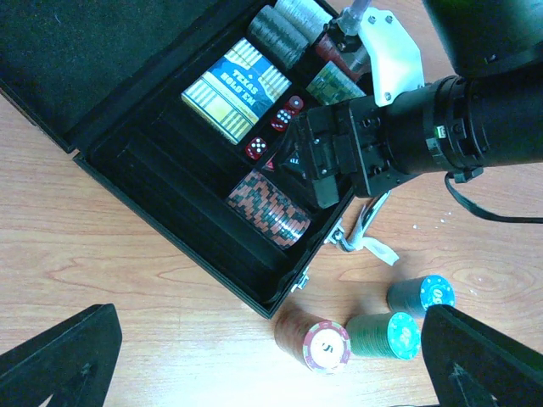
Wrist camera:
Query: What vertical jog, in the gripper frame, puts the fingertips in line with the case seen at column 97, row 71 in m?
Result: Up: 0.059 meters
Query: how far is the blue-and-yellow card deck seen at column 238, row 89 away from the gripper tips
In m, please.
Result: Roughly 0.257 meters
Query: Does the red die seen at column 257, row 147 lie on the left-hand or right-hand side of the gripper?
Result: Left
Query: Is the case seen at column 97, row 71 positioned to the left or right of the gripper in this frame?
Result: Left
Query: Give me the depth of the red die seen at column 257, row 147. In m, please.
Result: Roughly 0.313 meters
